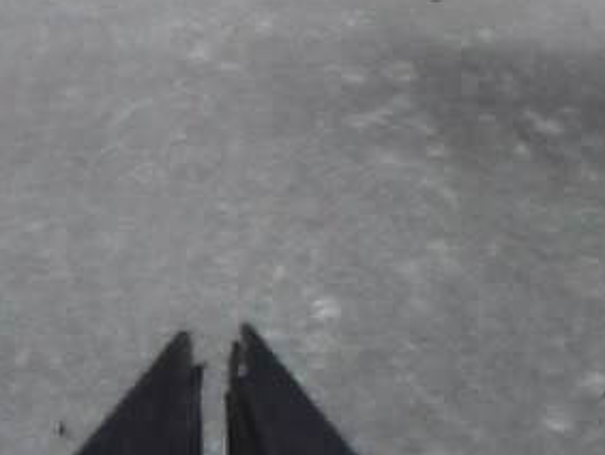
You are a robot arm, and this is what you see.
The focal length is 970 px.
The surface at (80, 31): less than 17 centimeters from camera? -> No
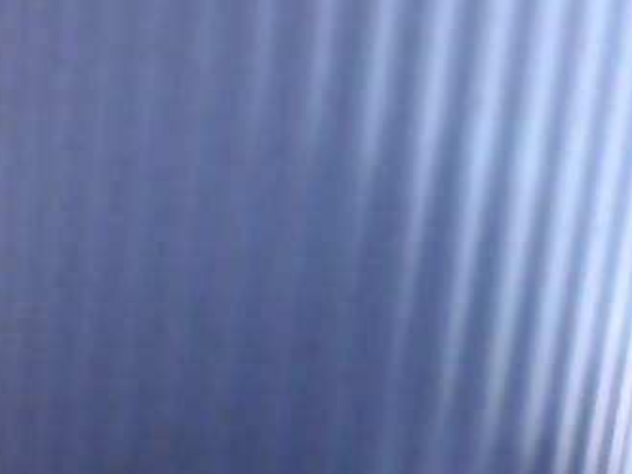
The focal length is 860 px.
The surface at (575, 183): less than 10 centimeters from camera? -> Yes
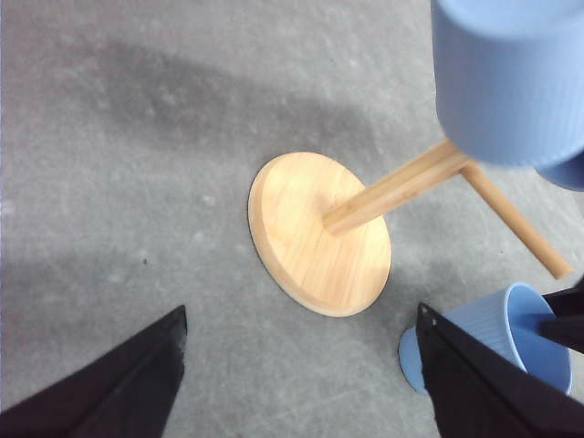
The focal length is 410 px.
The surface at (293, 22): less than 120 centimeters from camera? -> Yes
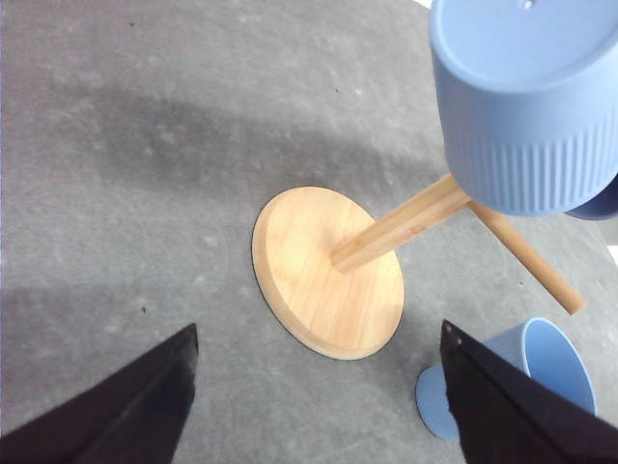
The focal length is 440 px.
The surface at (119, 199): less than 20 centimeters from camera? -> No
